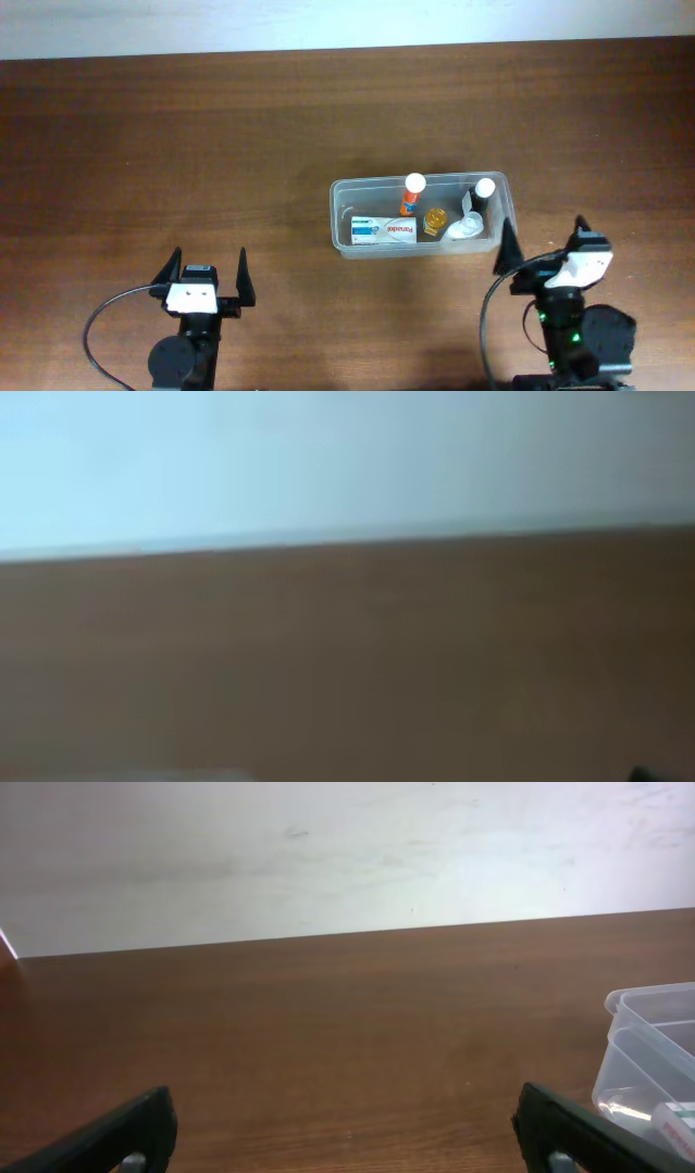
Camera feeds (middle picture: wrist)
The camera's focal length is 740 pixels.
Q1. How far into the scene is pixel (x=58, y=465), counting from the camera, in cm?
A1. 60.1cm.

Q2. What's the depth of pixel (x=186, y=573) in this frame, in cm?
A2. 62.3cm.

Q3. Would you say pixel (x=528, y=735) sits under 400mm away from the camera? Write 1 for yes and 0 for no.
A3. 0

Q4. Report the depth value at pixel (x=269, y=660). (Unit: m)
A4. 0.527m.

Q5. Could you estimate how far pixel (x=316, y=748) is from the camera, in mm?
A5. 456mm.

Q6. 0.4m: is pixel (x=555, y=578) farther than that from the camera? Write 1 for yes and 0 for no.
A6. 1

